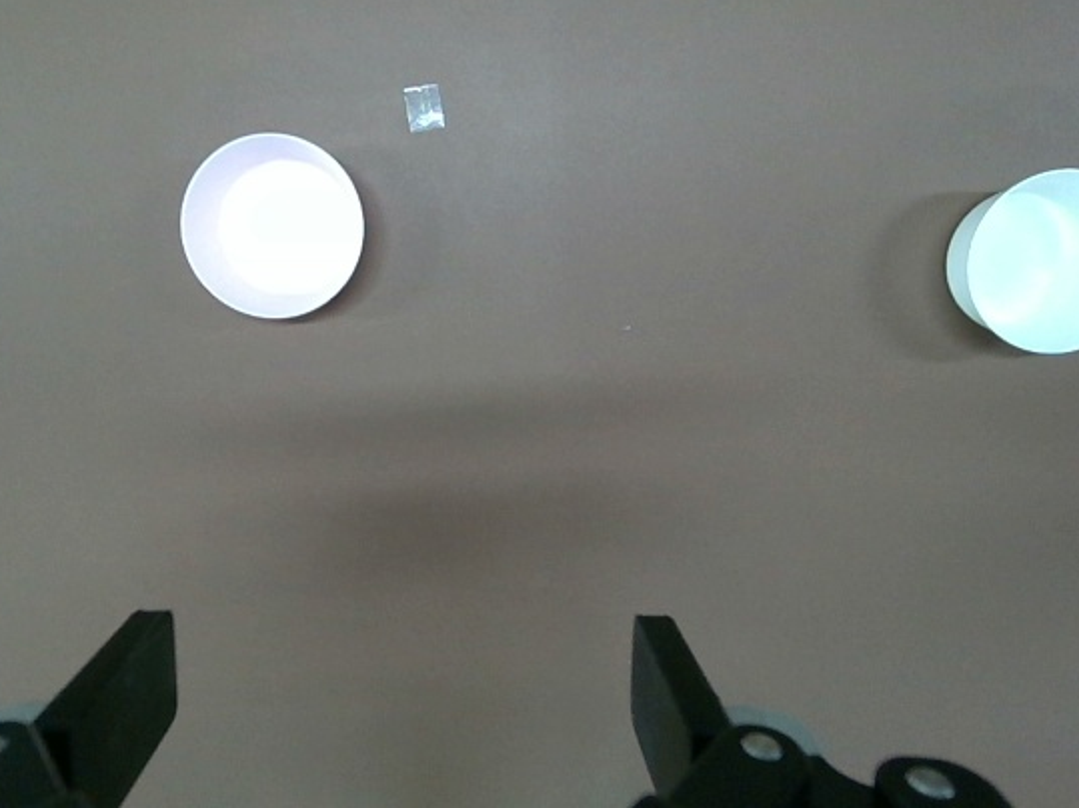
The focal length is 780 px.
The plain white round plastic bowl at 271,217 is approximately 12.0 centimetres in width.
The camera depth at the plain white round plastic bowl at 271,217 is 53.7 centimetres.
Judging by eye, the small pale scrap is 53.4 centimetres from the camera.
